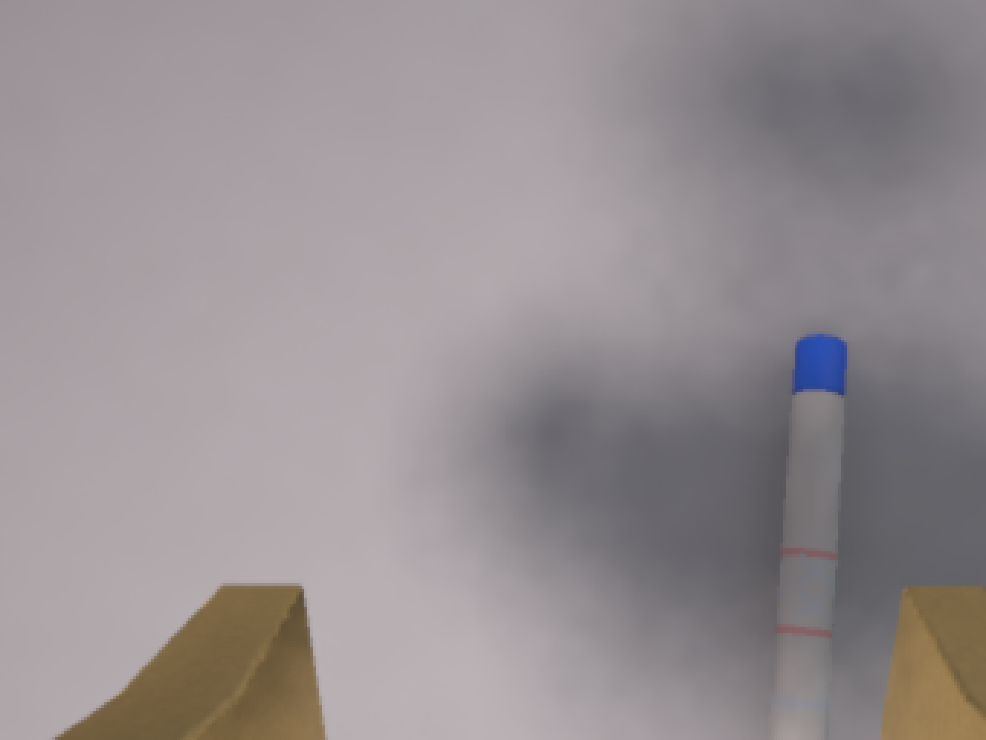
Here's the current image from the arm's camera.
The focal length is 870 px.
1. Up or down in my own frame, to aim at the spot at column 943, row 7?
Up
2. Would the gripper still be short of the marker after advancing 1.2 inches in the direction it points? Yes or no?
Yes
3. whats the distance gripper tips -> the spot at column 932, row 422
Measure in inches.
5.4 inches
4. You're trying to reach the marker. Move left or right?
Right
5. State the lateral offset of the spot at column 943, row 7 with respect to the gripper tips. Measure in inches.
Right: 3.6 inches
